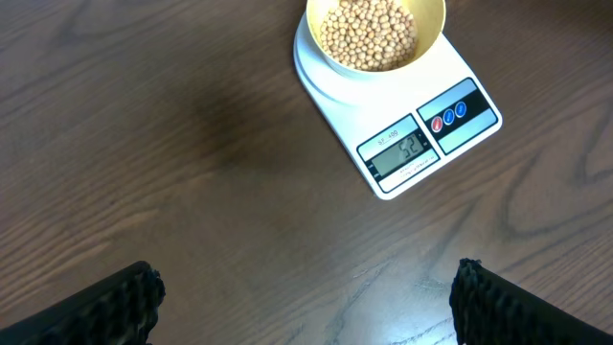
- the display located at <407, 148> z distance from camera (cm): 31
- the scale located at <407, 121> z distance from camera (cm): 31
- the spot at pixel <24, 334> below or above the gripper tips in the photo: below
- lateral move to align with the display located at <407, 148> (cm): right 10
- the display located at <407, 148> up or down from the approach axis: down
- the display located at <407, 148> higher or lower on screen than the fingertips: higher
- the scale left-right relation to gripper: right
